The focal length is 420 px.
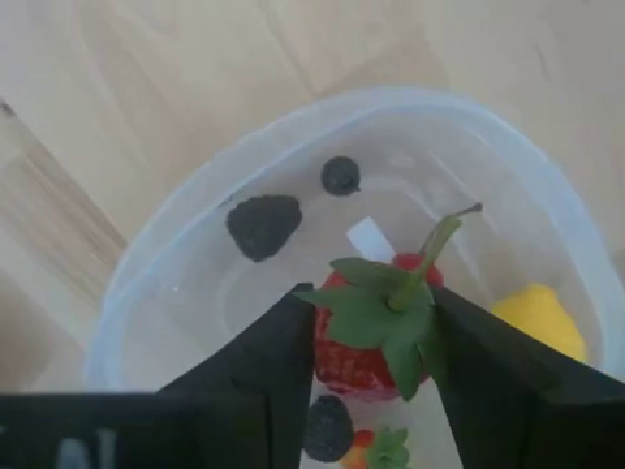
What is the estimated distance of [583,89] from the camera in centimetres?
16.1

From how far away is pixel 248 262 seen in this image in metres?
0.178

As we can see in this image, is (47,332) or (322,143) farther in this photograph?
(47,332)

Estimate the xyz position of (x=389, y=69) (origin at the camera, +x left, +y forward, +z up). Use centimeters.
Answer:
(-2.9, 15.8, 6.2)

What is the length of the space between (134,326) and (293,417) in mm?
130

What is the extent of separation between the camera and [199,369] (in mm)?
66

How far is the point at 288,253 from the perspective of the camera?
6.97 inches

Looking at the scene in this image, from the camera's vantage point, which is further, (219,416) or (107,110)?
(107,110)

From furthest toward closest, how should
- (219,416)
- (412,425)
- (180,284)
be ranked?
(412,425) → (180,284) → (219,416)

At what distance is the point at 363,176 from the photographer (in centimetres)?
16.9

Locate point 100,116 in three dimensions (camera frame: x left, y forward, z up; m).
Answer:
(0.078, 0.161, 0.043)

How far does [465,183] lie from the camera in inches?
6.71

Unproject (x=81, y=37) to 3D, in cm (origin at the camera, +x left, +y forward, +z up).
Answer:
(8.1, 15.3, 6.9)

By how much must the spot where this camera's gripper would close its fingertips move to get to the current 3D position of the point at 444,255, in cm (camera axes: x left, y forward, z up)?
(-3.9, 7.1, 0.9)

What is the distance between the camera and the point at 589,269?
18.2 cm

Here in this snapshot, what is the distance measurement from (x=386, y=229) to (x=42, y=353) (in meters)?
0.156

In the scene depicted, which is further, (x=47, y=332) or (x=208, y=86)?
(x=47, y=332)

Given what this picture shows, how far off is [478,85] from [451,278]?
0.262ft

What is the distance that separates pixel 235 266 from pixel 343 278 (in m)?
0.089

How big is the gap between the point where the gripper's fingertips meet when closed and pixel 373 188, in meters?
0.072

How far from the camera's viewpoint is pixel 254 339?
75mm

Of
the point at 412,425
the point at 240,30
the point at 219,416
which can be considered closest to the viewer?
the point at 219,416

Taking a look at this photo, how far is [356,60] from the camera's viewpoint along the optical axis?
15.7 centimetres

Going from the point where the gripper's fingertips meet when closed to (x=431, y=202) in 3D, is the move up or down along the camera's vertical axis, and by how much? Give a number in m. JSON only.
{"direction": "up", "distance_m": 0.032}

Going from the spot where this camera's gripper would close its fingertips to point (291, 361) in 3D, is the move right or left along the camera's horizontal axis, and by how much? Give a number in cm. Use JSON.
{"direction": "left", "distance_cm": 2.1}

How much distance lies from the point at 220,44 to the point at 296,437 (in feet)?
0.438

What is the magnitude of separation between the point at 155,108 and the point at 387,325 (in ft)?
0.398
